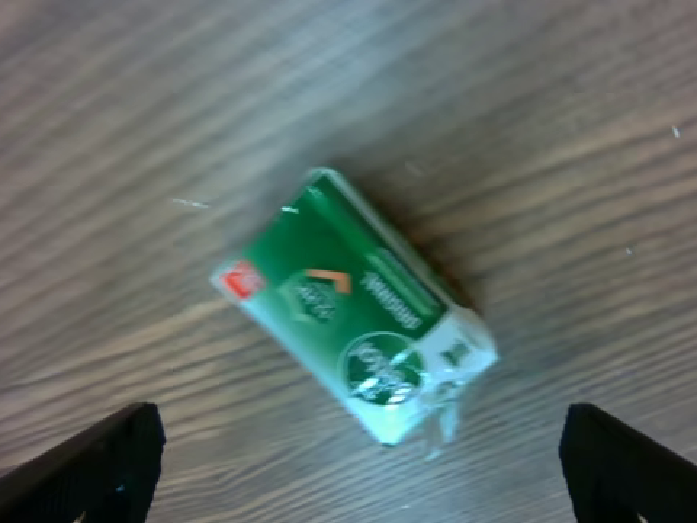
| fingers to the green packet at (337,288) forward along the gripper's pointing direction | 64 mm |
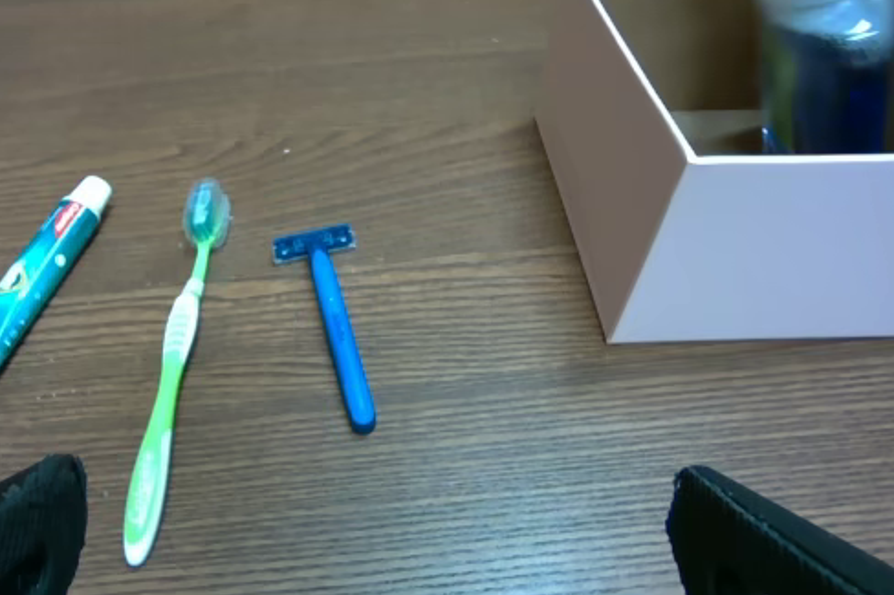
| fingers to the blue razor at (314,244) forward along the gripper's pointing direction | 211 mm |
